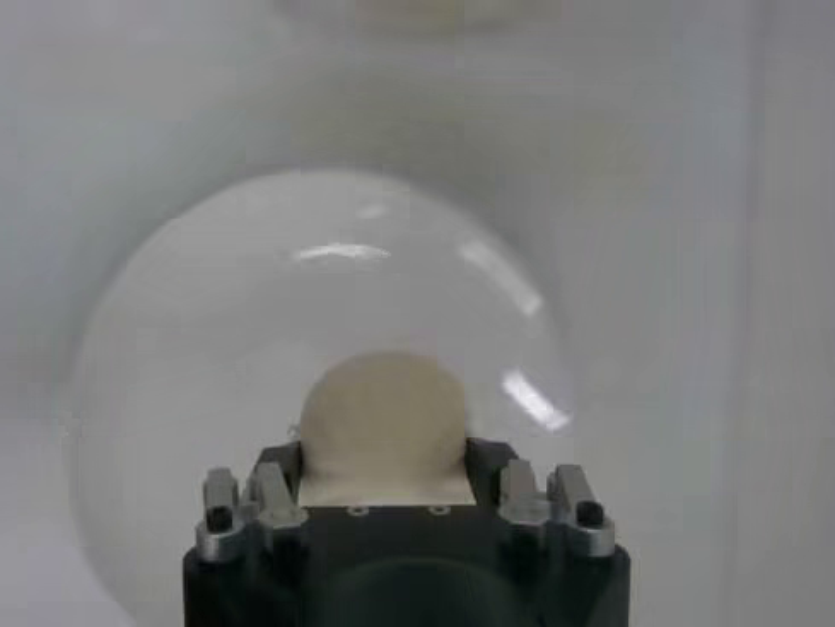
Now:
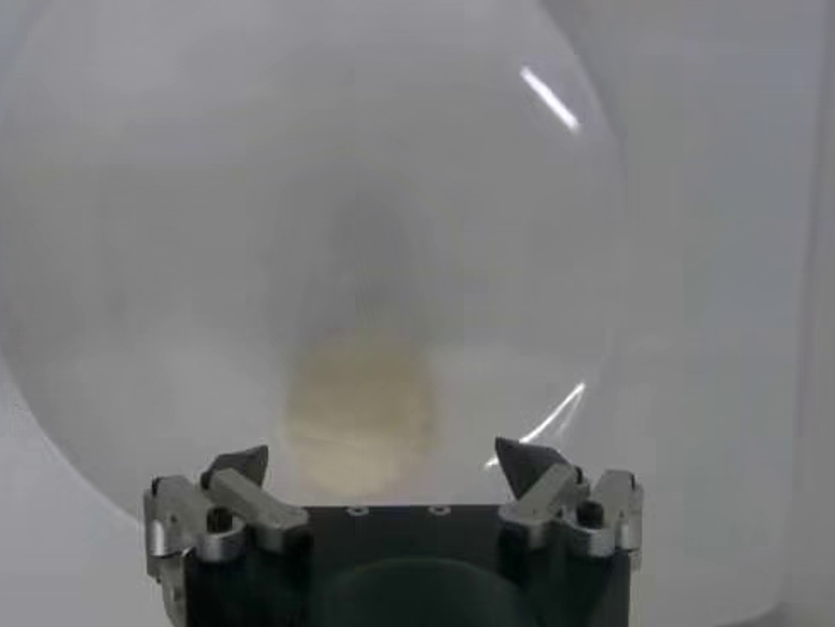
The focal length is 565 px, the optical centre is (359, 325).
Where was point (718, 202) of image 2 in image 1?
[654, 387]
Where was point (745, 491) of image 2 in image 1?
out of view
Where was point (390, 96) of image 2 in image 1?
[385, 309]
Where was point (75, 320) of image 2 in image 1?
[128, 482]
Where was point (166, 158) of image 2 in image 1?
[208, 356]
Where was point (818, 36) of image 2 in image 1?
[736, 256]
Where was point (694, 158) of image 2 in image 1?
[633, 352]
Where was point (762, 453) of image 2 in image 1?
[695, 600]
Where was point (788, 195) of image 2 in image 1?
[714, 381]
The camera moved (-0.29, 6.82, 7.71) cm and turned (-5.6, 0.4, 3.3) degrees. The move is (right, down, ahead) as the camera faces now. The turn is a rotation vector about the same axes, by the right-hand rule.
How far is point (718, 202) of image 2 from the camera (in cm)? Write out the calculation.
In image 1: (654, 387)
Lens distortion: small
With the camera's turn undone = (654, 387) rotated by (5.6, -0.4, -3.3) degrees = (649, 315)
Parallax in y = 315 - 202 = 113 px
Pixels from centre = 315 - 325 = -10 px
Depth = (focal length * move down - pixels from centre * move ahead) / parallax = (565 * 6.82 - (-10) * 7.71) / 113 = (3853.3 - (-77.1)) / 113 = 3930.4 / 113 = 34.8 cm
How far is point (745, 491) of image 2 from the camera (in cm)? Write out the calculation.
In image 1: out of view, so can't triangulate
Depth by eye ~ 37.6 cm
